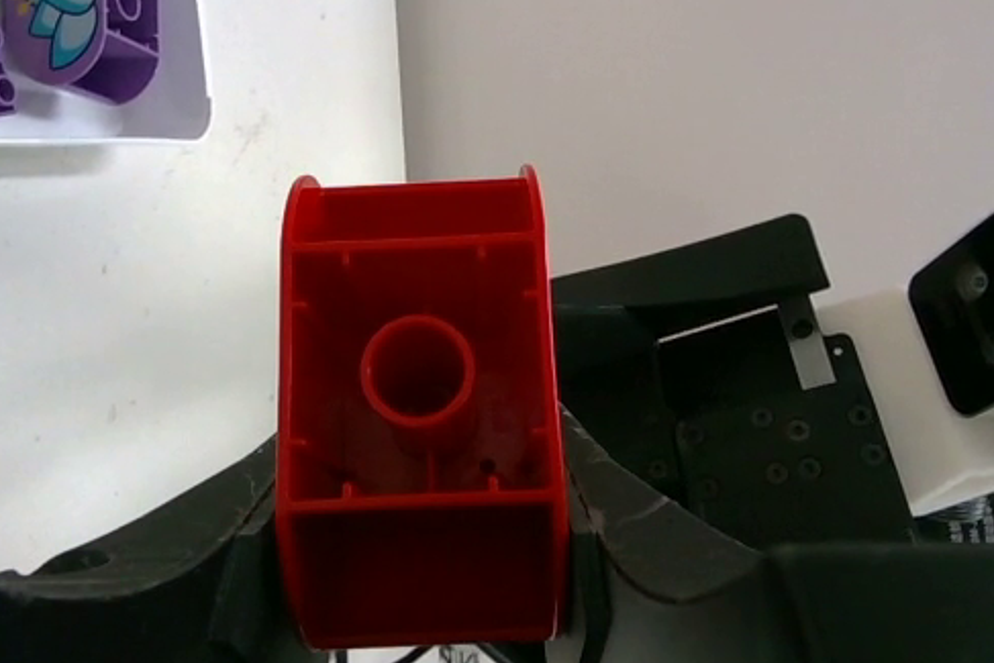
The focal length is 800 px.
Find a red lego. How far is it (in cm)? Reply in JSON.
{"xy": [423, 533], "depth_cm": 9.7}
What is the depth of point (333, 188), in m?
0.114
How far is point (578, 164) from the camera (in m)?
0.755
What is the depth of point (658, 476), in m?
0.214
